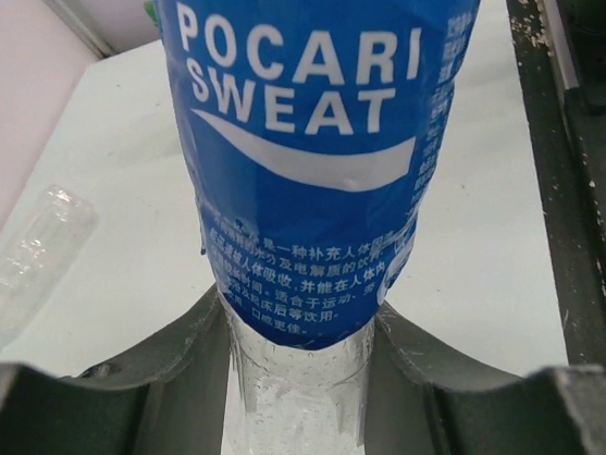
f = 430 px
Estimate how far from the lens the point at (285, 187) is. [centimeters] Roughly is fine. 7
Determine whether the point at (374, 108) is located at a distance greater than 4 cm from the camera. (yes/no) Yes
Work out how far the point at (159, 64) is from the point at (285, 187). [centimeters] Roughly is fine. 71
